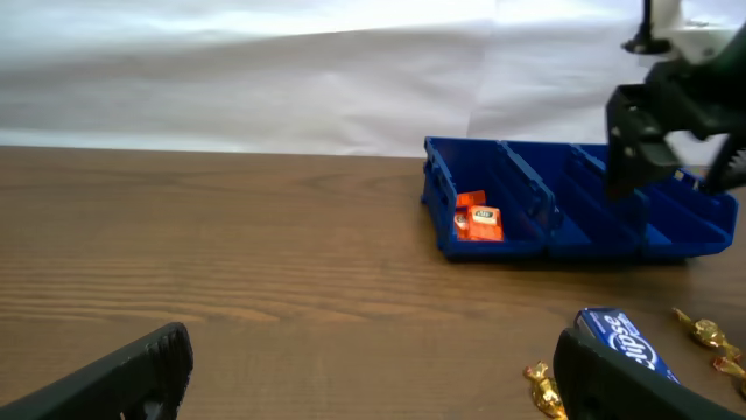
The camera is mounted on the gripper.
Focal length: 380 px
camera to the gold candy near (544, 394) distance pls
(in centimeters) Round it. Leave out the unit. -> 27
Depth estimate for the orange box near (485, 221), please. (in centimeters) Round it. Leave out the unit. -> 41
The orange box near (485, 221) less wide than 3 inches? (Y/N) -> Y
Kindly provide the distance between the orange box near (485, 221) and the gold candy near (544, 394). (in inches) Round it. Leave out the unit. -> 7
